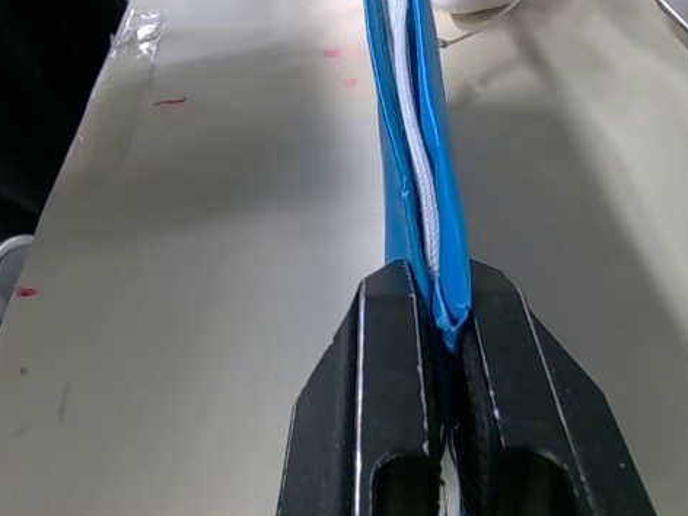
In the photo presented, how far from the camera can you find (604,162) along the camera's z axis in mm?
190

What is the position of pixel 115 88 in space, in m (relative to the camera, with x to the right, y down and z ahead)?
(-0.116, -0.087, 0.294)

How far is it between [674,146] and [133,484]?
198mm

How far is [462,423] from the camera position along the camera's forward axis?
0.069 m

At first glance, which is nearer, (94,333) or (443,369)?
(443,369)

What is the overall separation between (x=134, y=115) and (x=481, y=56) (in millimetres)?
163

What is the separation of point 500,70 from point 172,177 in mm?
142

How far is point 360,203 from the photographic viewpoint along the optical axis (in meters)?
0.204

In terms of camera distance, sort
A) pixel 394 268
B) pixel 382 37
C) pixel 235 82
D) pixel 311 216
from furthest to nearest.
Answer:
1. pixel 235 82
2. pixel 311 216
3. pixel 382 37
4. pixel 394 268

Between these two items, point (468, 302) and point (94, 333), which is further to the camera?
point (94, 333)

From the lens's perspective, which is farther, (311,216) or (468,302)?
(311,216)

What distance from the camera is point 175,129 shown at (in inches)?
10.20

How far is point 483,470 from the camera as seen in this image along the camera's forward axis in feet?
0.204

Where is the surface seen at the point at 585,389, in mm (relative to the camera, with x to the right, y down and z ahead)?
(28, 15, 65)

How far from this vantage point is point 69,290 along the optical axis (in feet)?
0.667

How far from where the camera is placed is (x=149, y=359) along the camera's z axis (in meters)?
0.177

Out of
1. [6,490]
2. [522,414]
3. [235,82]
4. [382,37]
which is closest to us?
[522,414]

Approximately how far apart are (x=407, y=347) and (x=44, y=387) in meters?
0.150

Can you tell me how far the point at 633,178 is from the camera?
0.602 ft

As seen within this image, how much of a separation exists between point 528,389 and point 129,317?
0.155m

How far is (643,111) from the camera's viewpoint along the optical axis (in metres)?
0.205

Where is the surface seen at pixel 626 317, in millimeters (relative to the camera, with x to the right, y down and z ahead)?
(76, 16, 151)

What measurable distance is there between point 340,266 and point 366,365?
120mm
